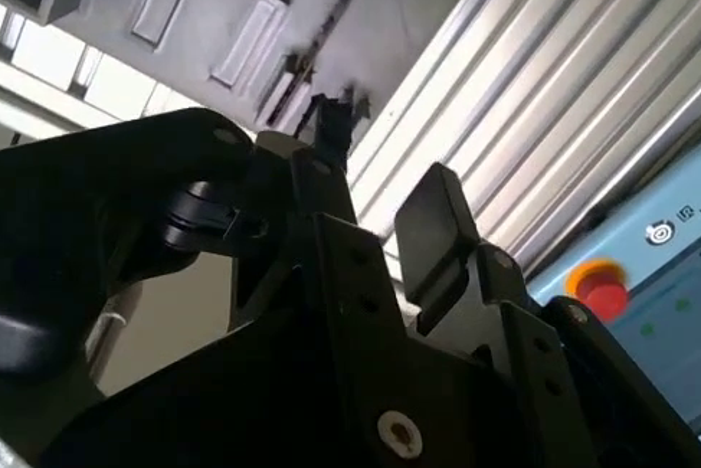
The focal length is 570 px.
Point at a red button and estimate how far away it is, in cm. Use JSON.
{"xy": [602, 293], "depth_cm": 33.0}
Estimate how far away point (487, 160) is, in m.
0.34
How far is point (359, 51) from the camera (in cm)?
29.7
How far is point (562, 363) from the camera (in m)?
0.09
